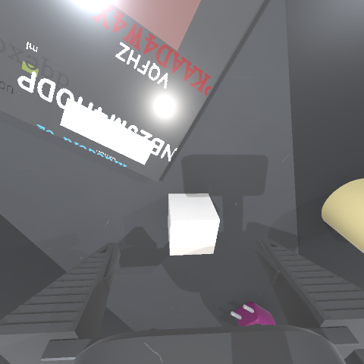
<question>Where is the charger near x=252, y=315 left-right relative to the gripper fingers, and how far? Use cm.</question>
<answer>8.8 cm right or so.</answer>
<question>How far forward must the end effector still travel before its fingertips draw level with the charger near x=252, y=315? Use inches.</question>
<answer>Roughly 1.1 in.</answer>
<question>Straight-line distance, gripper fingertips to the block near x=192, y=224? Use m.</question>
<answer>roughly 0.015 m</answer>
